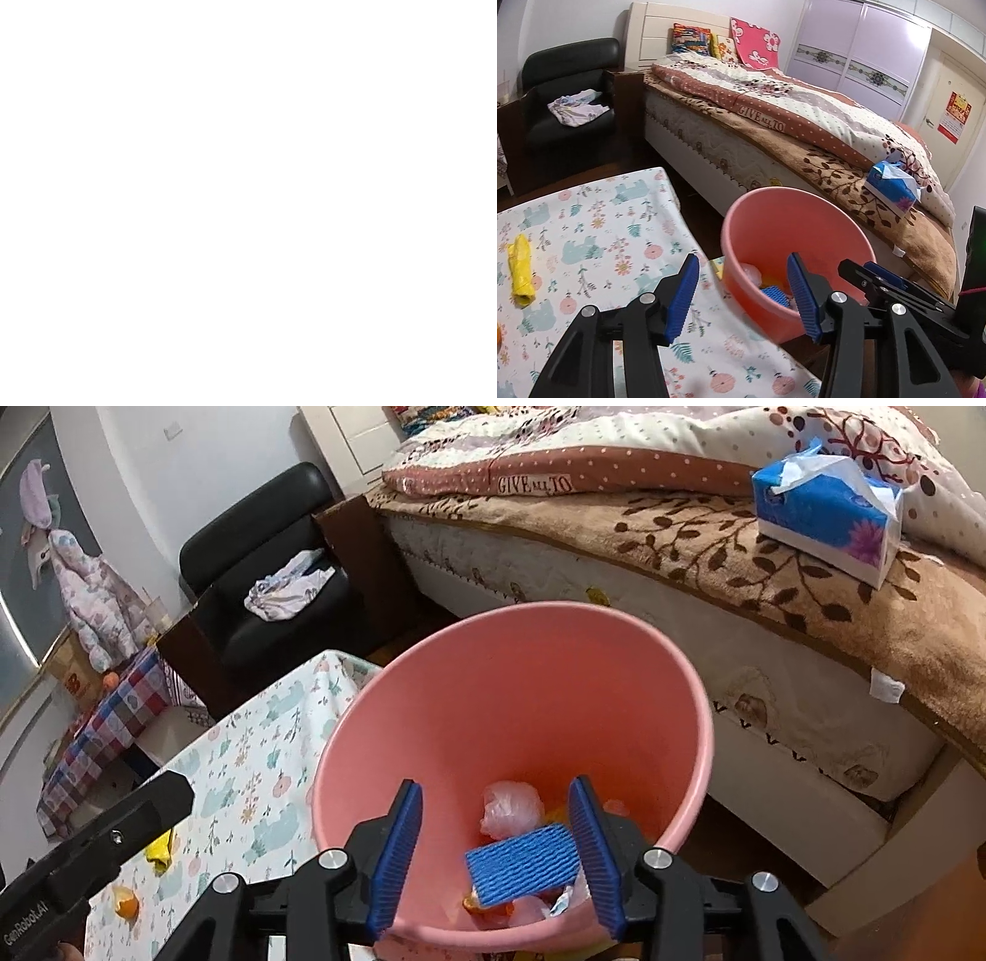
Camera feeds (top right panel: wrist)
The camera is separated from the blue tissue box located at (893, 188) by 40cm.
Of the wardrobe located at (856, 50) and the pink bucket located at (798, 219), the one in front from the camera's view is the pink bucket.
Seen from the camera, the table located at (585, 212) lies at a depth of 25cm.
